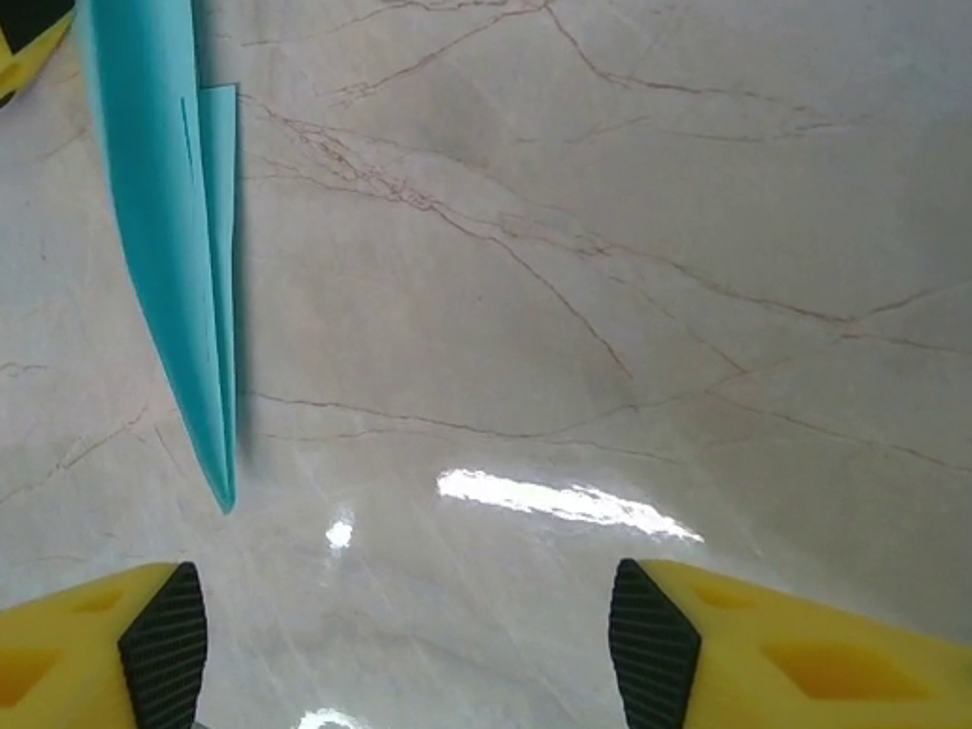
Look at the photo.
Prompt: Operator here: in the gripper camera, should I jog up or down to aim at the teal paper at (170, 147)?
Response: up

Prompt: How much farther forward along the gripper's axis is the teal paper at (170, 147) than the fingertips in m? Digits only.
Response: 0.103

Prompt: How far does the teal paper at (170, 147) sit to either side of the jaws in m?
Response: 0.054 to the left

